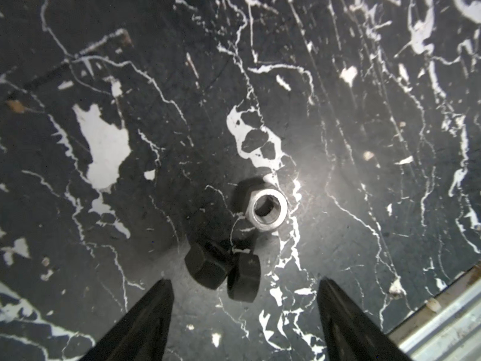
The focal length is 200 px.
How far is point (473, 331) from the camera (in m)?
0.18
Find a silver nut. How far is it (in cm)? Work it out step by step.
Position in the image: (266, 205)
Opposite edges: (249, 191), (281, 223)
Apparent size = √((281 − 249)² + (223 − 191)²) = 45 px
Physical size ≈ 2.6 cm
Distance from the camera = focal length × physical size ÷ apparent size = 200 × 2.6 ÷ 45 = 11.6 cm
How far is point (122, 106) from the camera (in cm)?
10.4
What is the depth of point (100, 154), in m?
0.10
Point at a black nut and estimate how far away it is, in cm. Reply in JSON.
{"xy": [244, 276], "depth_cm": 10.5}
